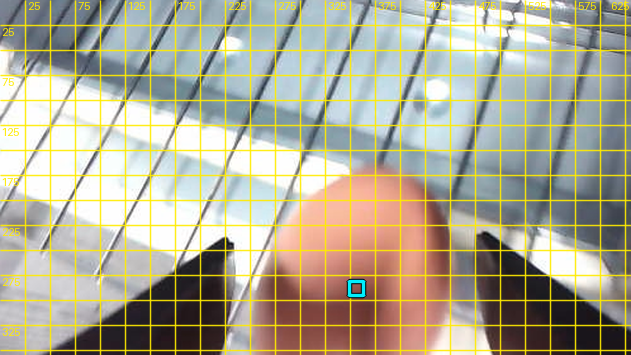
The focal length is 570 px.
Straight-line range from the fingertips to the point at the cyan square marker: 0.014m.
